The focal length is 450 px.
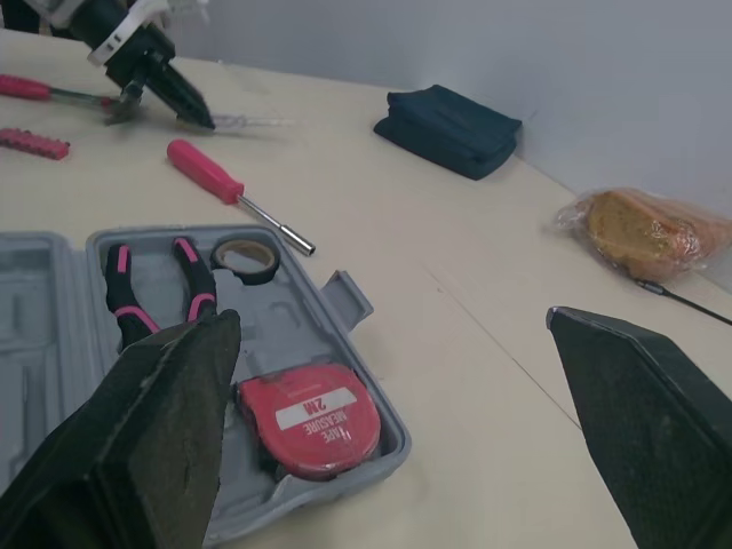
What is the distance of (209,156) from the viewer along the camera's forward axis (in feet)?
1.406

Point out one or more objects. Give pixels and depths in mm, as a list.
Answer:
- red tape measure (310, 416): 199 mm

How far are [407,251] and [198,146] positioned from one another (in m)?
0.229

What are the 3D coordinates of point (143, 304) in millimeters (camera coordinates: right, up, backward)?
(-120, -16, -241)

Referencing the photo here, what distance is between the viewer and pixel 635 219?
1.506 ft

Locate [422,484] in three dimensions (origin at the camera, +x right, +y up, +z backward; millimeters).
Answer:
(26, -99, -213)

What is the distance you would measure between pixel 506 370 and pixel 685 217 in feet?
0.997

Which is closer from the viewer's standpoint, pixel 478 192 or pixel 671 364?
pixel 671 364

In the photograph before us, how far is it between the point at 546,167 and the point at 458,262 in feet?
1.268

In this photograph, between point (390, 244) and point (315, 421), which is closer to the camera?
point (315, 421)

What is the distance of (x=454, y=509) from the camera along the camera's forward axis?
20.7 centimetres

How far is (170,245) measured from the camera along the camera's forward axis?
287 millimetres

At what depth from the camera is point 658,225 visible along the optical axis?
447mm

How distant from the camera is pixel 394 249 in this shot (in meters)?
0.385

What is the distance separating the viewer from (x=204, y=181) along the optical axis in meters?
0.371

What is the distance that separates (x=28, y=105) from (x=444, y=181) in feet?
1.410

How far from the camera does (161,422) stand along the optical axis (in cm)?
6.0

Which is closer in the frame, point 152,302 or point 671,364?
point 671,364
